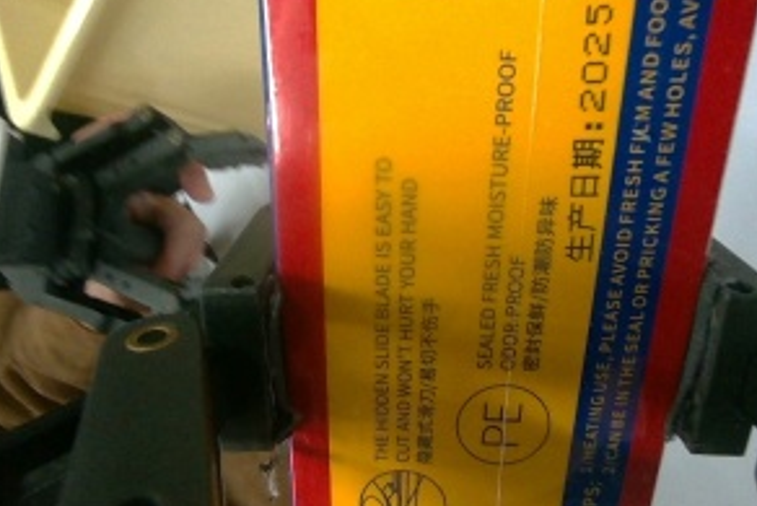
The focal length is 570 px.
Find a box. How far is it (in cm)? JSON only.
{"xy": [509, 37], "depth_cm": 6.5}
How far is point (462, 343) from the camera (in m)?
0.08
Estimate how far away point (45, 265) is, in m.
0.26
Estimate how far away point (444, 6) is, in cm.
6.4
